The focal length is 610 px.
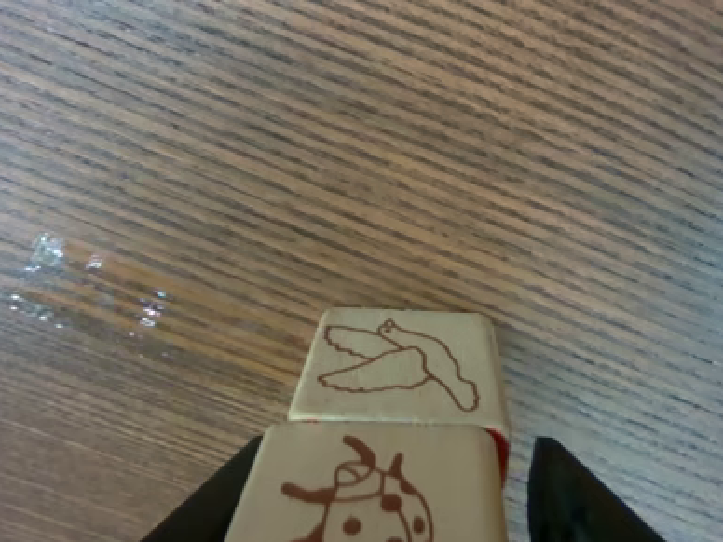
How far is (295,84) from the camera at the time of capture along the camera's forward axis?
0.092 metres

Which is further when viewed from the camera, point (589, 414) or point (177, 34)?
point (589, 414)

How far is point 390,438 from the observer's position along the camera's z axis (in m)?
0.075

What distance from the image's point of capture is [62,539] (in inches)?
5.52

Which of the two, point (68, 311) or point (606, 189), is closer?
point (606, 189)

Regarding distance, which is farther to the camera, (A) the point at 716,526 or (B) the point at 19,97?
(A) the point at 716,526

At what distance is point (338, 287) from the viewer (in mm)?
106

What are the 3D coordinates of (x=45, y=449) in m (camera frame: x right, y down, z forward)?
(-0.064, 0.036, 0.129)

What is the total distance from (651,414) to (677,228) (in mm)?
37

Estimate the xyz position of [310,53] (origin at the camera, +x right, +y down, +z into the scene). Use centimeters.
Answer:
(-0.8, -3.3, 9.0)

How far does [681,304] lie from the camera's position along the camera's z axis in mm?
100

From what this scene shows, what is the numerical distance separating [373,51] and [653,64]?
41 millimetres

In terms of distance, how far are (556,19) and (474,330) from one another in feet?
0.161

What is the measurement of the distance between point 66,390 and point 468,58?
3.83 inches

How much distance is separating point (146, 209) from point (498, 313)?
0.205ft

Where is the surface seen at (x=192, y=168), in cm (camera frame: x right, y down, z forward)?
(-2.7, -1.7, 10.0)

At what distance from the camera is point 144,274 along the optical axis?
0.109 m

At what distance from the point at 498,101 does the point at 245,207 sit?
0.044 meters

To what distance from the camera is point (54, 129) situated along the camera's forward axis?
99mm

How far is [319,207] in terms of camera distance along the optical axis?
10.0 centimetres

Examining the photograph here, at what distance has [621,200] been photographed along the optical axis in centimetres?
9.4
